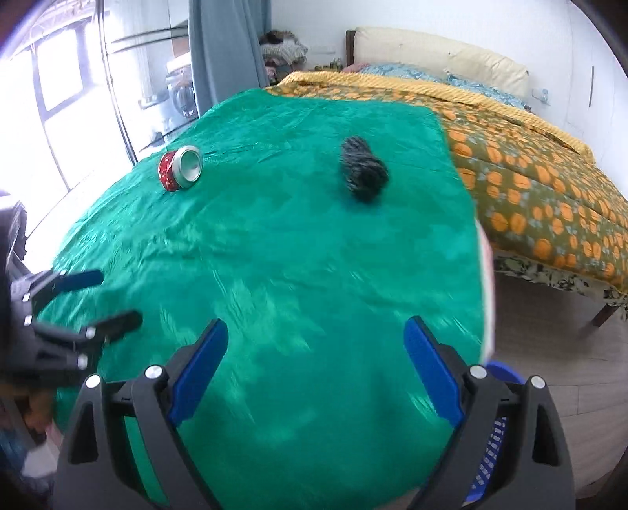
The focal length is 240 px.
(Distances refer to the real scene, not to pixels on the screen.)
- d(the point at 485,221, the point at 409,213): 28.7 cm
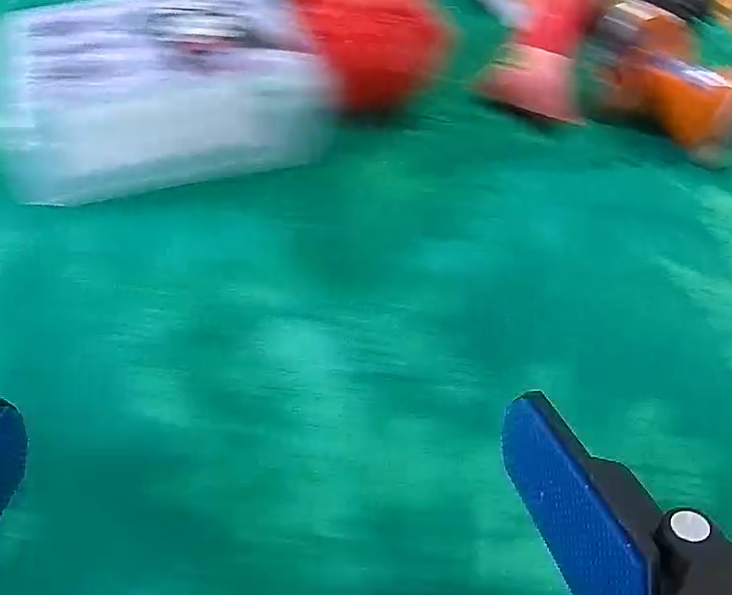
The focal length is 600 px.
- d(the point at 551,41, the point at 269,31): 12.0 cm
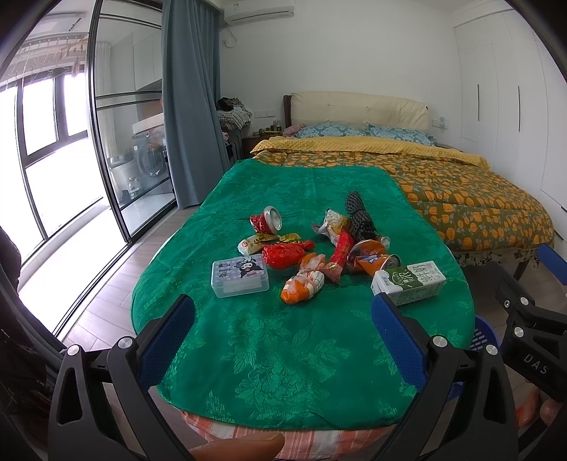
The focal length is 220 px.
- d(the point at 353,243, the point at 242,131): 242.3 cm
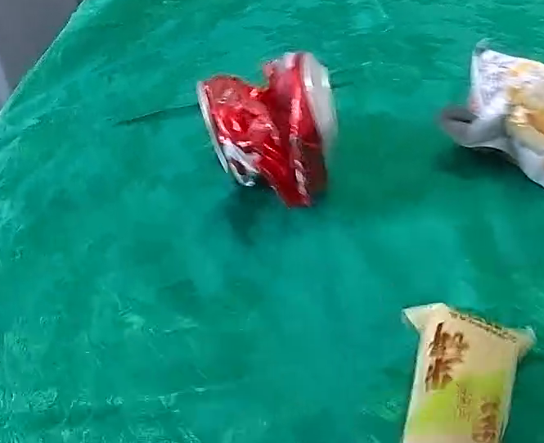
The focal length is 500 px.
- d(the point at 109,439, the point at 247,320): 6.3 cm
